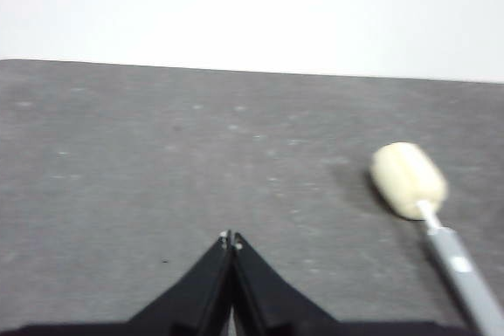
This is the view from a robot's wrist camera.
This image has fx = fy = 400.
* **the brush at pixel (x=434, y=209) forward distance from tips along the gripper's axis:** 222 millimeters.
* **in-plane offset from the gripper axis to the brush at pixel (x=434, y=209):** 191 millimeters to the right; 98 millimeters down.
